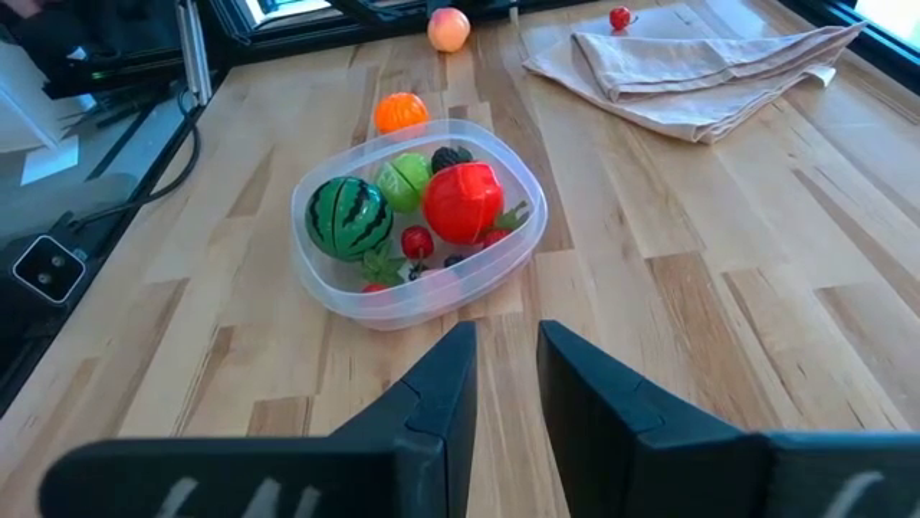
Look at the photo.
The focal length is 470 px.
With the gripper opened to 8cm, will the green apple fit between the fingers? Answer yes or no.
Yes.
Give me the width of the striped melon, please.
About 5.4cm, judging by the image.
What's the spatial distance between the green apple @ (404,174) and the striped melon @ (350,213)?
Around 5.0cm.
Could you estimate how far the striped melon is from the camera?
About 30.3cm from the camera.
